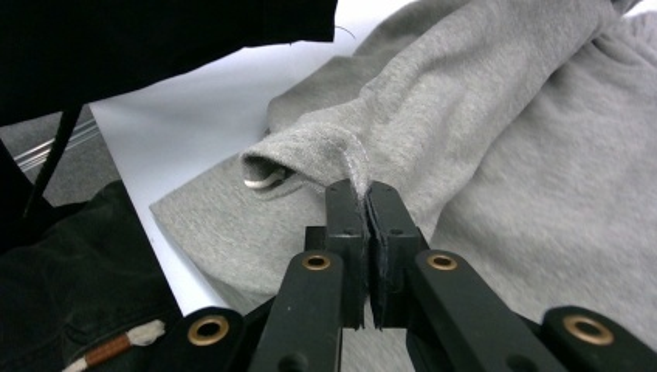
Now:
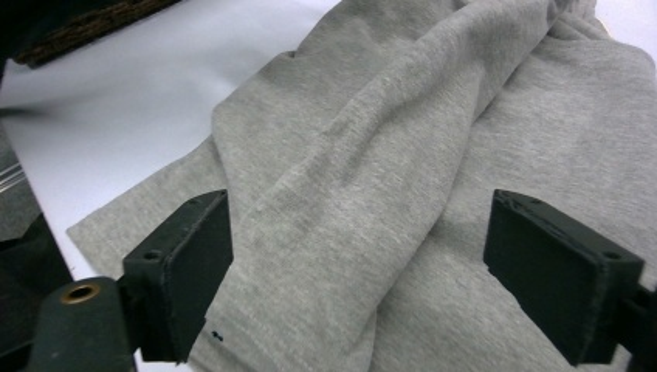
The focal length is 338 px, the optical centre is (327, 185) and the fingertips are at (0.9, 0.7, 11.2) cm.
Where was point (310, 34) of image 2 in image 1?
[366, 42]
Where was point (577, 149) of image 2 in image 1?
[625, 177]
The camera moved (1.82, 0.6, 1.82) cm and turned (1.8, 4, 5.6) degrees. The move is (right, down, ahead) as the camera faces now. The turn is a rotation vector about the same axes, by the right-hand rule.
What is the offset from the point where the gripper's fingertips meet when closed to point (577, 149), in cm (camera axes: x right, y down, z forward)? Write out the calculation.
Same point in image 1: (625, 177)
Lens distortion: small
Corrected for the turn = (625, 177) rotated by (-1.8, -4, -5.6) degrees = (584, 161)
Shift in y = 161 - 149 = 12 px
Pixels from centre = 161 - 185 = -24 px
Depth = (focal length * move down - pixels from centre * move ahead) / shift = (338 * 0.6 - (-24) * 1.82) / 12 = (202.8 - (-43.68)) / 12 = 246.48 / 12 = 20.5 cm
Right of the camera ≈ 15.3 cm
Down from the camera ≈ -2.2 cm
Offset = (right, down, depth) - fingertips = (15.3, -2.2, 20.5) - (0.9, 0.7, 11.2) = (14.4, -2.9, 9.3) cm
Between the fingers? no
